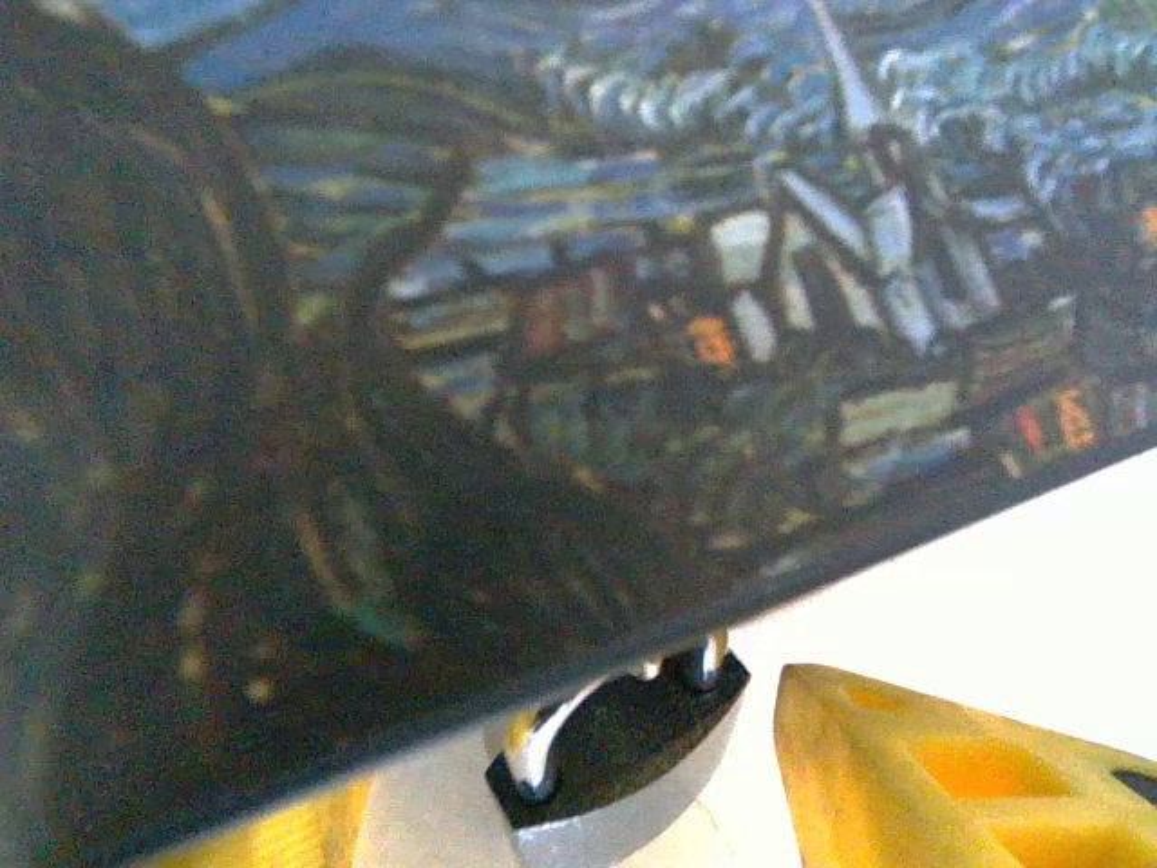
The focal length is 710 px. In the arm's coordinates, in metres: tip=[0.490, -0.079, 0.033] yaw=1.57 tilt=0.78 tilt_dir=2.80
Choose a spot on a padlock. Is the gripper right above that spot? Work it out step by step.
Padlock: at (622, 738)
Where the gripper would land: (560, 701)
Error right in the image ≈ 0.009 m
Error up in the image ≈ -0.005 m
Image right, in the arm's axes = (cos(yaw), sin(yaw)) = (cos(1.57), sin(1.57)) = (0.001, 1.000)
Image up, in the arm's axes = (-sin(yaw), cos(yaw)) = (-1.000, 0.001)
Move = error right × image right + error up × image up = 0.009 × (0.001, 1.000) + (-0.005) × (-1.000, 0.001) = (0.005, 0.009) m
New position = tip + move = (0.490, -0.079) + (0.005, 0.009) = (0.495, -0.070) m
Distance to move = √(0.005² + 0.009²) = 0.010 m
Lined up (within 0.02 m)? 0.010 < 0.02, so yes
